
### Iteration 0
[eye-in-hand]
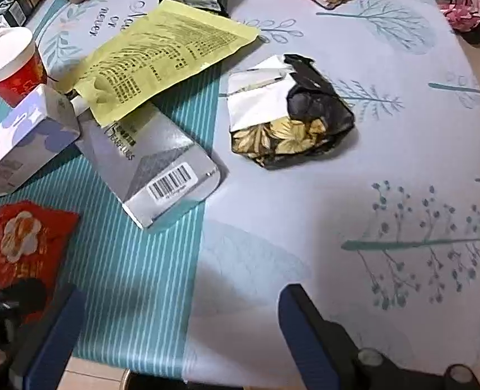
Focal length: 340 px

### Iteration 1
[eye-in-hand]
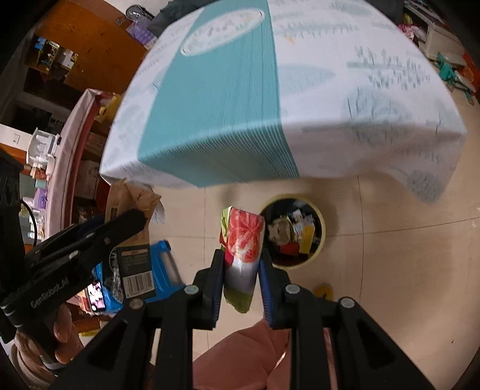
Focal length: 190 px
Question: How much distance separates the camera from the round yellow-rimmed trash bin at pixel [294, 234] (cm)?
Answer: 65.1

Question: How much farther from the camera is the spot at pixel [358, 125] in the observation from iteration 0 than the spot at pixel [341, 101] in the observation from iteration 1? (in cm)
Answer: 9.7

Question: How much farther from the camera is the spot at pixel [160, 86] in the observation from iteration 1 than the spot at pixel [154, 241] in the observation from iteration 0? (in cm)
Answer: 6.9

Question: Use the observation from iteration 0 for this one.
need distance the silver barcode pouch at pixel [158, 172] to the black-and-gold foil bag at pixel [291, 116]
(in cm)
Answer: 8.5

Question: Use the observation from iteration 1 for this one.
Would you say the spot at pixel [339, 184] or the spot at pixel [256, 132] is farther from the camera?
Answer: spot at pixel [339, 184]

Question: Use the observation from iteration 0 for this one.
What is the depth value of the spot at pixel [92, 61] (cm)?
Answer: 25.7

